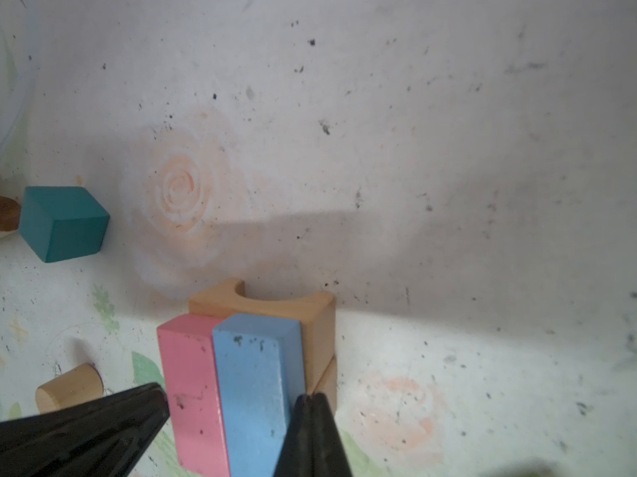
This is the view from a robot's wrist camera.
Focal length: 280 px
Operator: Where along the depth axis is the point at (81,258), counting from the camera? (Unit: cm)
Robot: Estimated at 19.1 cm.
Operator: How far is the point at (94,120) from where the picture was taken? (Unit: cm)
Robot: I'd estimate 16.5 cm.
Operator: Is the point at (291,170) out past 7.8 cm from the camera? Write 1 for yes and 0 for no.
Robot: 1
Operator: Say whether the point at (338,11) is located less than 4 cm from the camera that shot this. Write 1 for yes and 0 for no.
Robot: 0
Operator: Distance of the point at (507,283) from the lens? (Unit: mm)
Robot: Estimated at 101 mm.
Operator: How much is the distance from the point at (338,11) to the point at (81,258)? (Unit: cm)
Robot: I'd say 21.5 cm.
